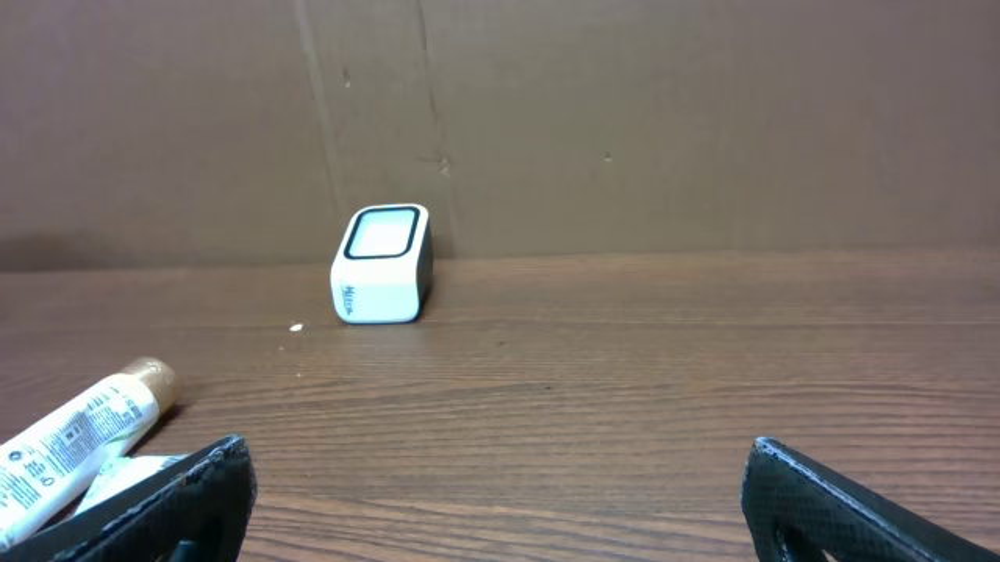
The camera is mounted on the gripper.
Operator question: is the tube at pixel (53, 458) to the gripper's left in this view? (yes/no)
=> Yes
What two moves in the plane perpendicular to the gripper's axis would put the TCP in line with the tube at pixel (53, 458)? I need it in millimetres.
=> 288 mm to the left; 171 mm down
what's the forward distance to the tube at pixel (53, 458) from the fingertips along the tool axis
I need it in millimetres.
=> 175 mm
